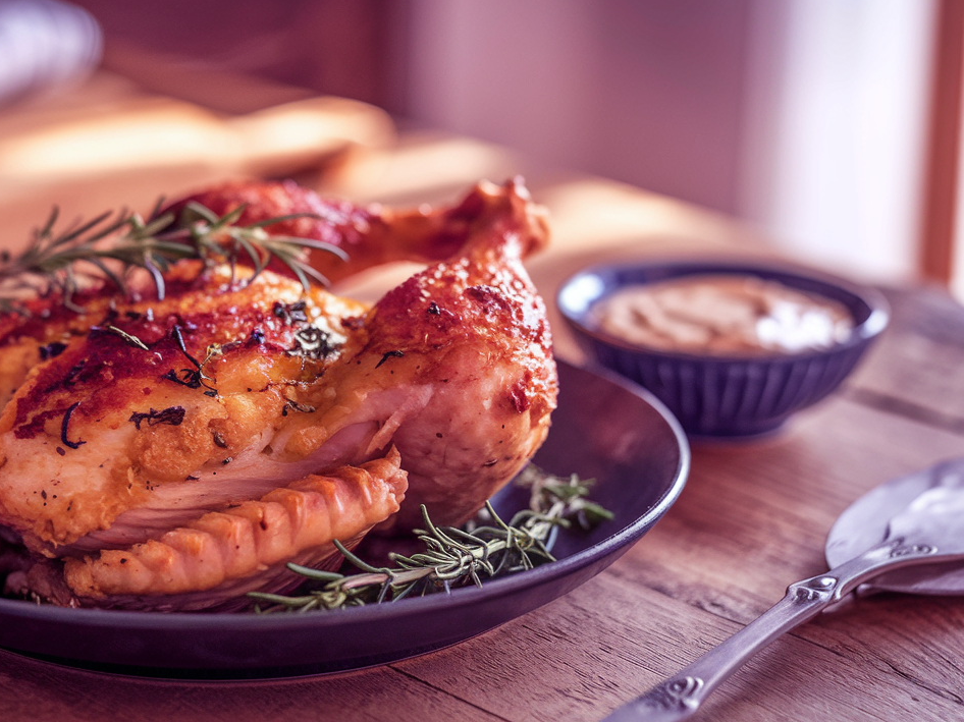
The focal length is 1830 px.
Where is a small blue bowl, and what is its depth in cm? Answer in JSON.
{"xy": [724, 376], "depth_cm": 64.6}
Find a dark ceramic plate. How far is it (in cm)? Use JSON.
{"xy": [222, 644], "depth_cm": 46.3}
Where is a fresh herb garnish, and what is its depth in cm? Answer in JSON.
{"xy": [137, 252], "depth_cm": 58.4}
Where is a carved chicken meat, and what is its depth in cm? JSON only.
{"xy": [232, 412], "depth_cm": 50.5}
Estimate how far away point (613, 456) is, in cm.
58.8
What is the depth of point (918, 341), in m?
0.785
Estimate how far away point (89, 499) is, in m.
0.497
